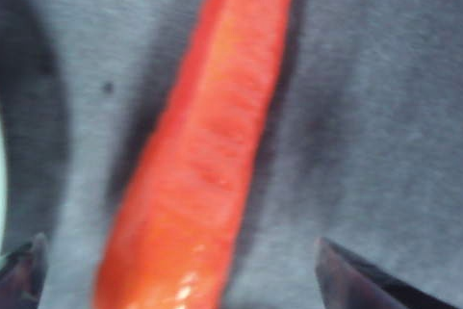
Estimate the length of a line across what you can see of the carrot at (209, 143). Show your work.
Real span: about 3.1 cm
Edges: (155, 128), (255, 156)
Apparent span = sqrt((255 - 155)^2 + (156 - 128)^2) = 104 px
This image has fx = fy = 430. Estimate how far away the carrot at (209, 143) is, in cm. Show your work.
Distance = focal length * real span / apparent span = 430 * 3.1 / 104 = 12.8 cm
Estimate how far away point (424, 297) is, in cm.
9.7
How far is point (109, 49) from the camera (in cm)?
15.2
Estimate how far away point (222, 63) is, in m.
0.124
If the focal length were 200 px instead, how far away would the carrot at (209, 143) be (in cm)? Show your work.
Distance = focal length * real span / apparent span = 200 * 3.1 / 104 = 6.0 cm
